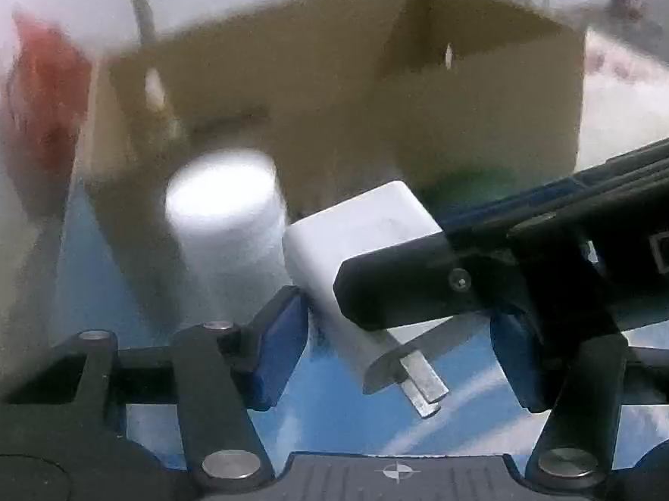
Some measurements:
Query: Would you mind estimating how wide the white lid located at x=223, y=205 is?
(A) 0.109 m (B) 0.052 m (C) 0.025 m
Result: (B)
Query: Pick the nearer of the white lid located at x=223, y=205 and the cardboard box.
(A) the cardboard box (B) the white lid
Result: (B)
